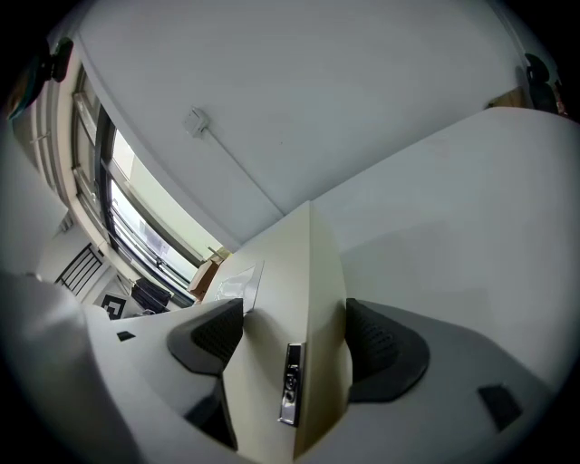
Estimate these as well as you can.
shallower of the spot at <167, 281> and the spot at <232, 126>	The spot at <232, 126>
depth of the spot at <231, 253>	69.0 cm
farther from camera (the spot at <393, 263> vs the spot at <309, 121>)	The spot at <309, 121>
direct distance the spot at <309, 121>–the spot at <167, 281>	304.4 cm
depth at the spot at <302, 193>	48.5 cm
depth of the spot at <402, 142>	32.1 cm
